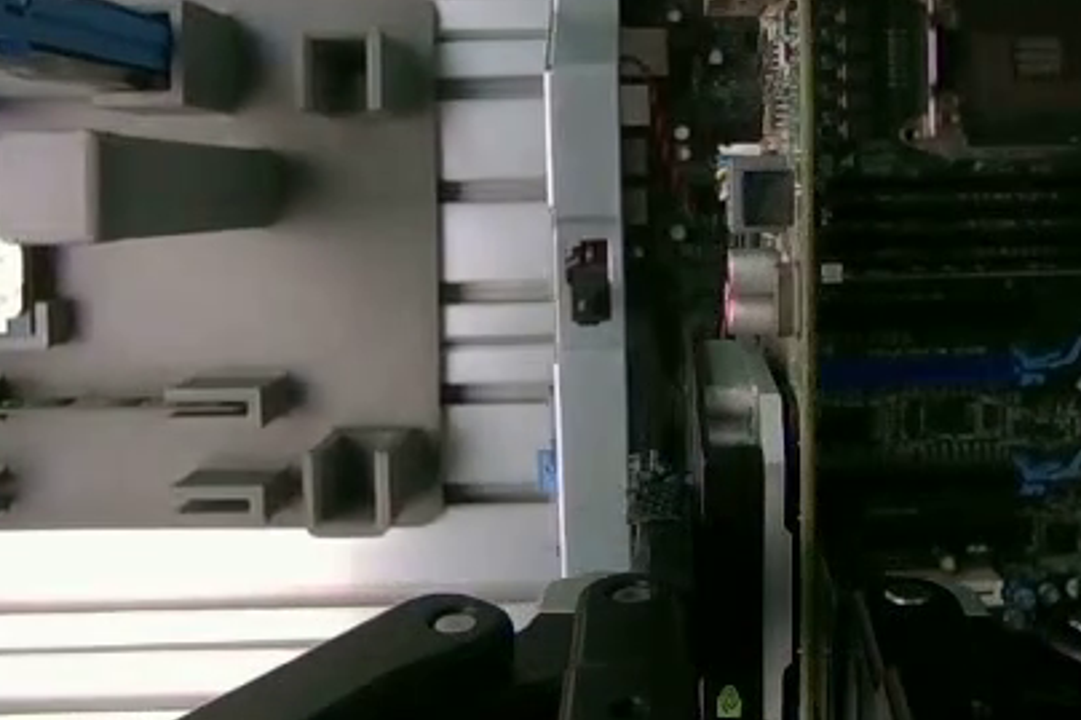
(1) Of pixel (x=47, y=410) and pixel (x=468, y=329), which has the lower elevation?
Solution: Pixel (x=468, y=329) is lower.
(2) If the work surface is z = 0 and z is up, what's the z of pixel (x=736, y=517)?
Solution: It's 27.8 centimeters up.
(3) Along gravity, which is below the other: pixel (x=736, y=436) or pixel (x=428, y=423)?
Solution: It's pixel (x=428, y=423).
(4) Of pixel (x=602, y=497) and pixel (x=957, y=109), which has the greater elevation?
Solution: It's pixel (x=602, y=497).
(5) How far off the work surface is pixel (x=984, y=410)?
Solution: Its height is 1.5 centimeters.
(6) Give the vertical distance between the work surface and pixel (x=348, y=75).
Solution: It's 2.5 centimeters up.
